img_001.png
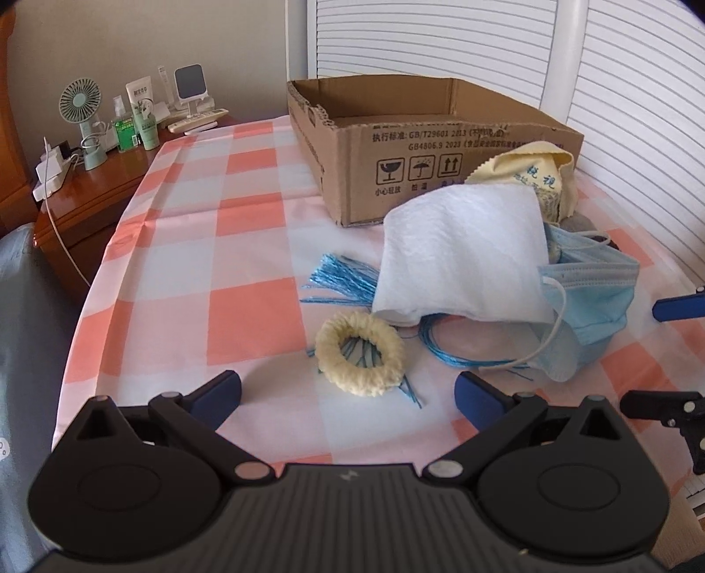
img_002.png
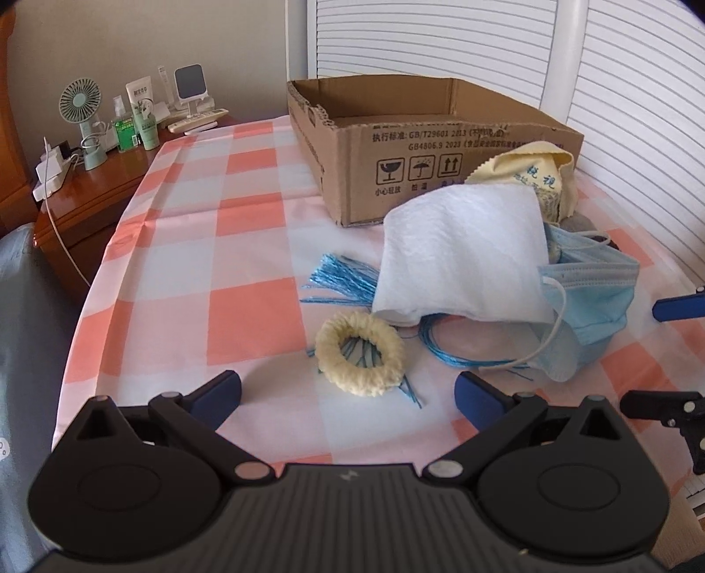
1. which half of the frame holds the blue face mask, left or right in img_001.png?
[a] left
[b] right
b
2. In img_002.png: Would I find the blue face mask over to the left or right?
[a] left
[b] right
b
